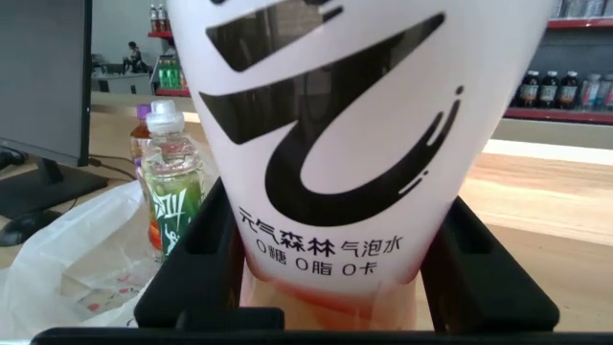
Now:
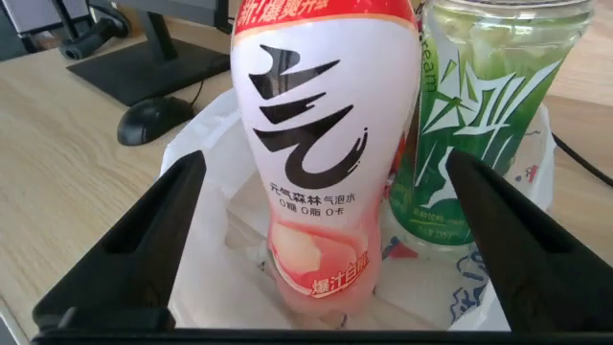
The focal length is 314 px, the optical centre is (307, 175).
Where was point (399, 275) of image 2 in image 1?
hidden
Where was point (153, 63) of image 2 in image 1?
[41, 185]
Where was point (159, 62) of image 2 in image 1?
[45, 185]
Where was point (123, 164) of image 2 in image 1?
out of view
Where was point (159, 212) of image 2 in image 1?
on the gripper
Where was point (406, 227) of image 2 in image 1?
hidden
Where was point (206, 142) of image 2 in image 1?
[51, 235]
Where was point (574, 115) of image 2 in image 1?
hidden
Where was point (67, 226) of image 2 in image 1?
out of view
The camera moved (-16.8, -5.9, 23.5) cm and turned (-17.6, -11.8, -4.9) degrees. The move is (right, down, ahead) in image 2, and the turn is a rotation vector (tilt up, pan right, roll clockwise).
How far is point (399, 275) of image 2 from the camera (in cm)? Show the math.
Same point in image 1: hidden, so can't triangulate
Depth ≈ 20.7 cm
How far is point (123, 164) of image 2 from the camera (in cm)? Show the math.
Same point in image 1: out of view, so can't triangulate
Depth ≈ 31.7 cm
